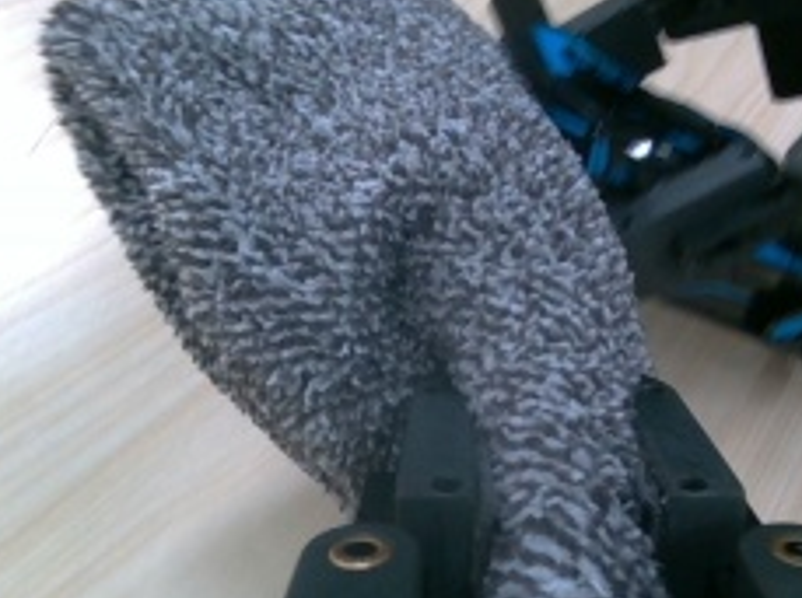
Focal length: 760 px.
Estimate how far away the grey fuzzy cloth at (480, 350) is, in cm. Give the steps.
Physical size ≈ 5.5 cm
Edge pixels: (293, 456), (626, 269)
Apparent size = sqrt((626 - 293)^2 + (456 - 269)^2) = 382 px
Distance from the camera = focal length * physical size / apparent size = 760 * 5.5 / 382 = 10.9 cm
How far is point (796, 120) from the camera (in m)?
0.354
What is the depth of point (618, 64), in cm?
20.2
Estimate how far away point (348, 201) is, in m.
0.103
